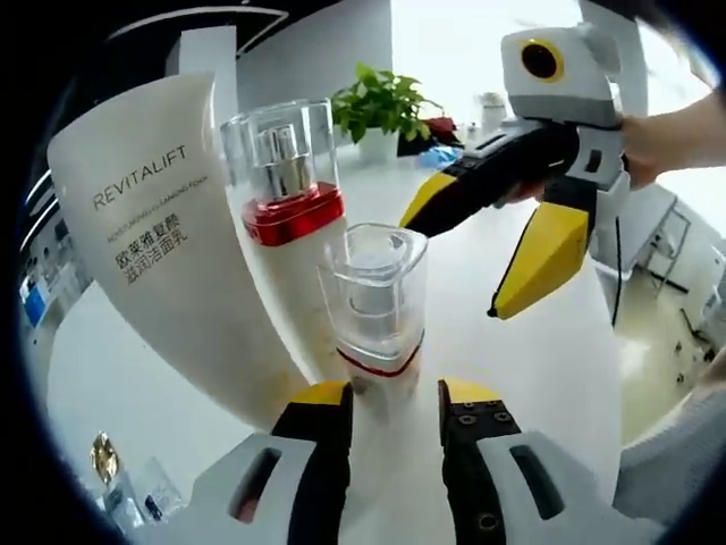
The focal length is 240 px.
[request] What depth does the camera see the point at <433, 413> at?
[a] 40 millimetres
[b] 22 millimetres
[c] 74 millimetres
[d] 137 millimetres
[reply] d
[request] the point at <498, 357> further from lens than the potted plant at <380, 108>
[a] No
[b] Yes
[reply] a
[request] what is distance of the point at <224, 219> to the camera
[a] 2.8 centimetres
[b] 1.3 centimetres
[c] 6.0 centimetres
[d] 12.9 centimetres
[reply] c
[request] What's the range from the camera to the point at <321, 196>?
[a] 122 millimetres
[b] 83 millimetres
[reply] b
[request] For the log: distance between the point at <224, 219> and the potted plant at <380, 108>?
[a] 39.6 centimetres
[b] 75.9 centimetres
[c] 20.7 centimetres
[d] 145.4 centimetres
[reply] b
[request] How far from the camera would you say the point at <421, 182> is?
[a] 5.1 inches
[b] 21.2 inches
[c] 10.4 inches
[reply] b
